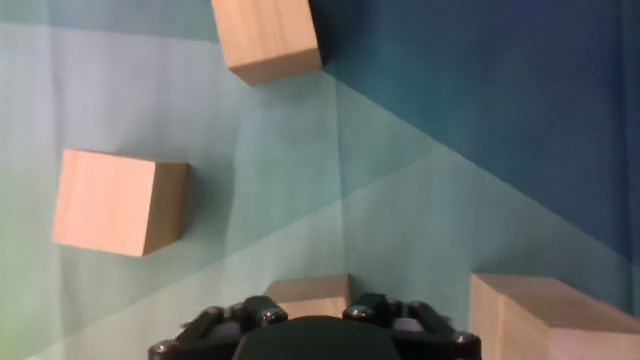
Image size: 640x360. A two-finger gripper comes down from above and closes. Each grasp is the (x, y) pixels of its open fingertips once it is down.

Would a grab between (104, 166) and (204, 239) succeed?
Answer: No

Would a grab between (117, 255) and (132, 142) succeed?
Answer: Yes

